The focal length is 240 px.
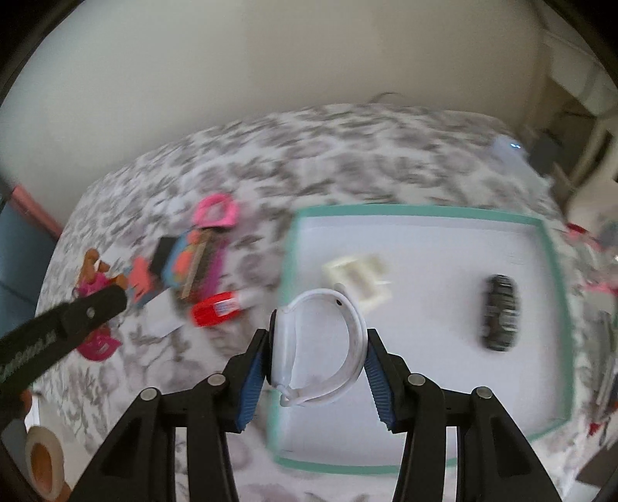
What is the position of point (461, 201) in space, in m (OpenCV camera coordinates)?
(0.183, -0.087, 0.243)

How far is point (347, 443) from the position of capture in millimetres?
162

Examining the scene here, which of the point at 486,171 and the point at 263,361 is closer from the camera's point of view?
the point at 263,361

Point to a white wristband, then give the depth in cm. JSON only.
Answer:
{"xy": [320, 351], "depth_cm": 20.0}

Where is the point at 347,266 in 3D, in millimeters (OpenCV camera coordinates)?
(29, -5, 203)

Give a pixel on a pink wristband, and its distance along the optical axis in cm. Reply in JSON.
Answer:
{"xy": [216, 210], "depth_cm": 29.0}

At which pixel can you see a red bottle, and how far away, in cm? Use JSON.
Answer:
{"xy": [222, 313], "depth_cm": 21.7}

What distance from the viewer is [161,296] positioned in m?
0.23

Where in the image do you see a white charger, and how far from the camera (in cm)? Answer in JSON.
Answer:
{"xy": [162, 320], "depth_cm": 21.5}

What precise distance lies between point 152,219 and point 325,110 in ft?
1.19

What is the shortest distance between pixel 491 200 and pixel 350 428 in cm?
30.8

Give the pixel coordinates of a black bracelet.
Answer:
[500, 318]

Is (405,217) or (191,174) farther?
(191,174)

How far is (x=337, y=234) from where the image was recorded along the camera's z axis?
246 millimetres

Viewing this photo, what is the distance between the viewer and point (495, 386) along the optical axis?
0.15 m

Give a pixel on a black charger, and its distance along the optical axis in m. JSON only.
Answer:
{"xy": [162, 253], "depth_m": 0.252}

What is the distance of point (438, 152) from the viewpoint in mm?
282

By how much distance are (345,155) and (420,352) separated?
264 mm

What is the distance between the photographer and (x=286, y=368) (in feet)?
0.33

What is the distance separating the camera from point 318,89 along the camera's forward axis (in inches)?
14.70

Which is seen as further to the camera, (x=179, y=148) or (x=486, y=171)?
(x=179, y=148)

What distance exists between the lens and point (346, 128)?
13.10 inches

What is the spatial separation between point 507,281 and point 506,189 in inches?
6.51
